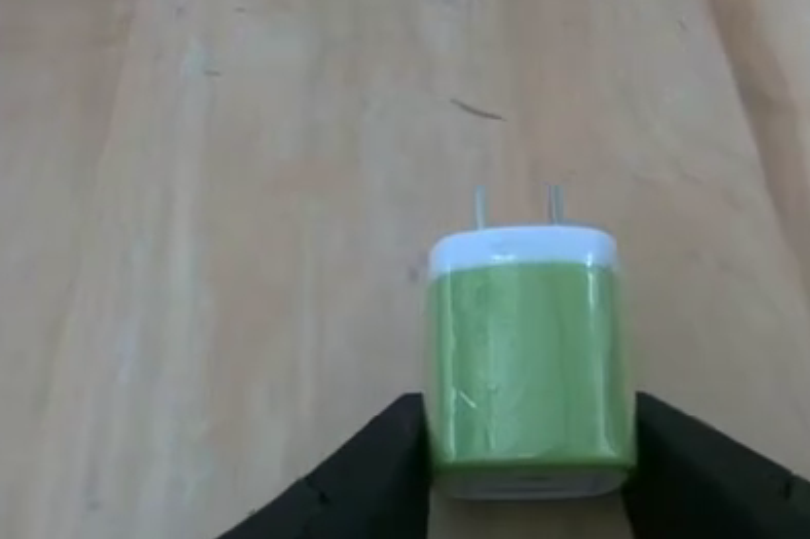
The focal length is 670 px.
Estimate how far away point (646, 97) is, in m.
0.142
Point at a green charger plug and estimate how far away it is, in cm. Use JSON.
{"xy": [529, 373], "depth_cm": 8.9}
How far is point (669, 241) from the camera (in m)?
0.126
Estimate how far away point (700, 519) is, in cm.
7.6
